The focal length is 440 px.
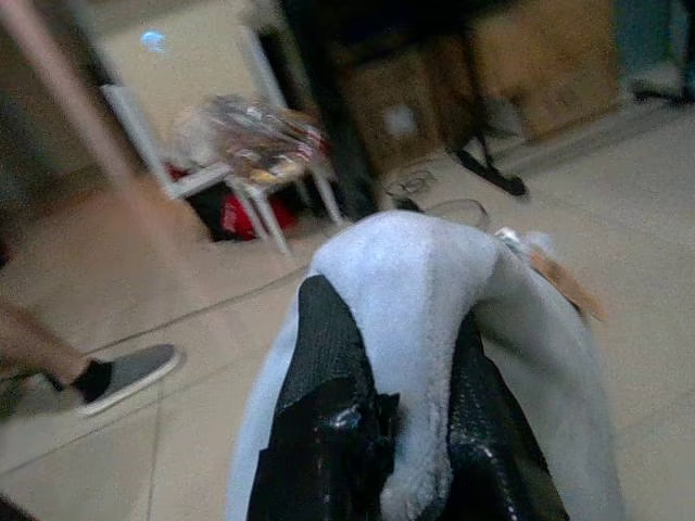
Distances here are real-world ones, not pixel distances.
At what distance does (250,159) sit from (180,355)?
0.56 metres

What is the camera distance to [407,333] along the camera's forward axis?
6.2cm

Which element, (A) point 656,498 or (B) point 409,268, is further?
(A) point 656,498

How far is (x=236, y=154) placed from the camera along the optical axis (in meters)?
1.24

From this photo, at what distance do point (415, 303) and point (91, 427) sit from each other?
1.19 metres

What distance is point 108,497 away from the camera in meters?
0.84

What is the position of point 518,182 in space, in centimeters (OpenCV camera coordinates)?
(45.3, -20.0, 117.2)

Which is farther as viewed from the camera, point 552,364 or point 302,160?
point 302,160

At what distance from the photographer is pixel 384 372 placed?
6.2cm

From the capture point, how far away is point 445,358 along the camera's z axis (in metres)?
0.06

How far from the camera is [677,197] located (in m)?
0.96

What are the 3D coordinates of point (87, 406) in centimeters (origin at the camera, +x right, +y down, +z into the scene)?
(-63.8, 36.2, 106.6)

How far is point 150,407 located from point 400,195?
3.016ft

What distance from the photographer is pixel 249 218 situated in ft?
4.82

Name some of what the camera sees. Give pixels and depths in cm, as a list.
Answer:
- pillow (412, 294): 6.4 cm

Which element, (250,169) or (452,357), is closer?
(452,357)

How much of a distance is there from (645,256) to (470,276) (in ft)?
3.17

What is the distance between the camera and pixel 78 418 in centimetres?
105.8
